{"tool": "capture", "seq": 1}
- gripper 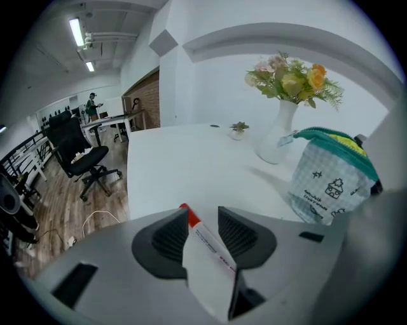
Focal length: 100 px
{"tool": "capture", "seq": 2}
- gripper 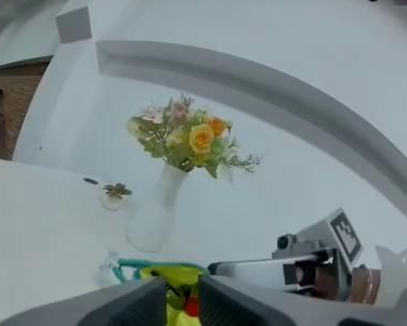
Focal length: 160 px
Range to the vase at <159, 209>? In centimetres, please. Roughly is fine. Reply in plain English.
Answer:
The distance between the camera and the vase at <159, 209> comes out to 32 cm.
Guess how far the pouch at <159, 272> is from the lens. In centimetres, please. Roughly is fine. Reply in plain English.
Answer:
The photo places the pouch at <159, 272> at a depth of 12 cm.
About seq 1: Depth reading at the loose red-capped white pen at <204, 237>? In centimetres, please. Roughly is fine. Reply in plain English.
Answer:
The estimated depth of the loose red-capped white pen at <204, 237> from the camera is 11 cm.
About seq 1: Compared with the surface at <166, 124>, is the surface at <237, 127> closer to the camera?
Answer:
Yes.
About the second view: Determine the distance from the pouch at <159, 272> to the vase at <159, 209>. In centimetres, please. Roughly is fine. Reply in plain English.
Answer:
Straight-line distance, the pouch at <159, 272> to the vase at <159, 209>: 20 cm.
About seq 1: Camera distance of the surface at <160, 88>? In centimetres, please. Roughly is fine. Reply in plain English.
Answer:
The estimated depth of the surface at <160, 88> from the camera is 93 cm.
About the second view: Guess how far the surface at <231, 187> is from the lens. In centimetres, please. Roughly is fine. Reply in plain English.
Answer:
In camera coordinates, the surface at <231, 187> has a depth of 71 cm.
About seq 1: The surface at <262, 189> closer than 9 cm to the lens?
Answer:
No.
